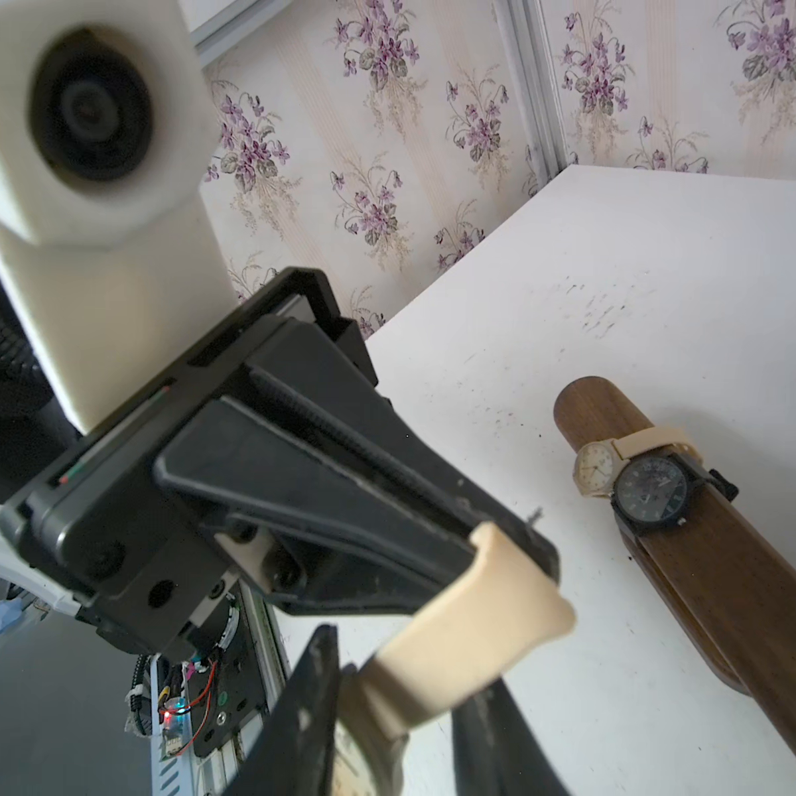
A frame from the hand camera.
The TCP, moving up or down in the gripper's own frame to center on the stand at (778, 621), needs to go 9 cm down.
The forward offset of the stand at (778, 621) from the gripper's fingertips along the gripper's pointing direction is 8 cm.
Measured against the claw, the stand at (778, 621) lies right.
